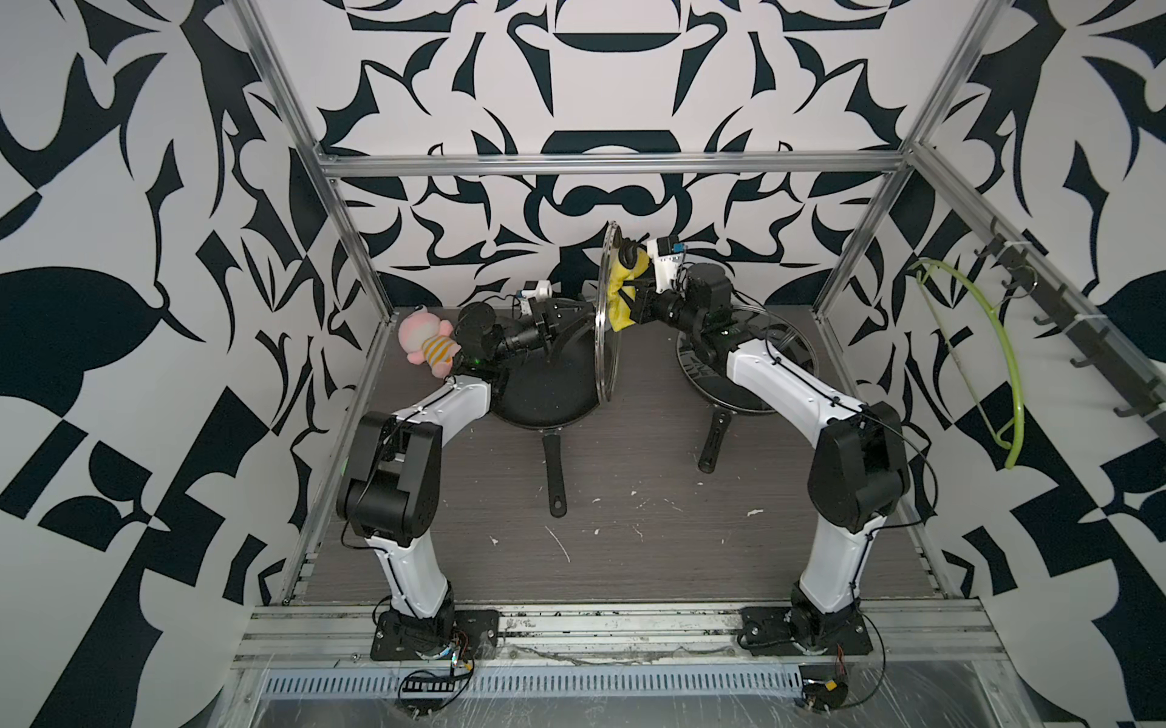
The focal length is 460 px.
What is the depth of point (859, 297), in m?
1.13
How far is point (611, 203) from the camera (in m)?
1.05
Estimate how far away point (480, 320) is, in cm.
67.8
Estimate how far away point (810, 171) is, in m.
0.99
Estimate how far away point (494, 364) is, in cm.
72.1
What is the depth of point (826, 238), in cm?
111.9
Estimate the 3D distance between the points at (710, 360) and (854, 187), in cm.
65.5
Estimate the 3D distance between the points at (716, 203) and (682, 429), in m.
0.52
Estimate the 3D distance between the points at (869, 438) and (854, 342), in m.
0.71
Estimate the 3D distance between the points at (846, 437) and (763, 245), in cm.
75.2
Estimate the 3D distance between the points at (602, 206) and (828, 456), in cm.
74.7
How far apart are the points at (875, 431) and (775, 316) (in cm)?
59.8
